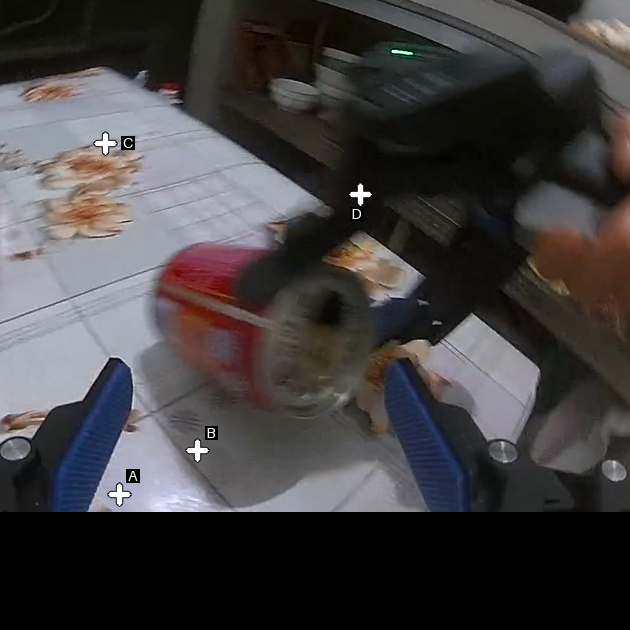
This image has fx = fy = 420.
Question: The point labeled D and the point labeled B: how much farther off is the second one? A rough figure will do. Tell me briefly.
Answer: Close to 5 centimetres.

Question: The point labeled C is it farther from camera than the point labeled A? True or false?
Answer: True.

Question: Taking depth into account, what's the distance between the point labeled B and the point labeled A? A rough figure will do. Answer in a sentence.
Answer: I'd say 4 centimetres.

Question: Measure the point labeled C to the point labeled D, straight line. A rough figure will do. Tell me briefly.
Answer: Around 37 centimetres.

